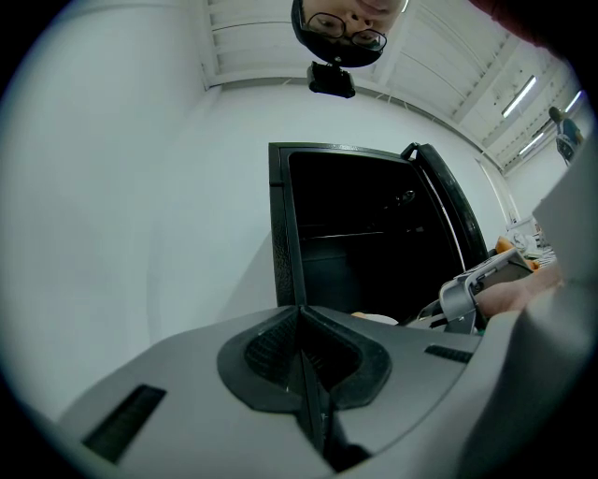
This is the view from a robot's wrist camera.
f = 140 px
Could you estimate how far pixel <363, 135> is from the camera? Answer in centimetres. about 82.9 centimetres
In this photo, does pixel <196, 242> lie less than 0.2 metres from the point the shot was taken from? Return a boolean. false
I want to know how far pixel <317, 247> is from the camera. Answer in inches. about 20.7 inches
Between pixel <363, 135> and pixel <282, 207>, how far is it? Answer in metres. about 1.065 metres
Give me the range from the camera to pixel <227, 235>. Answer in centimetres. about 56.1 centimetres
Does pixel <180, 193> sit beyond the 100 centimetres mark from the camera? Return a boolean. false
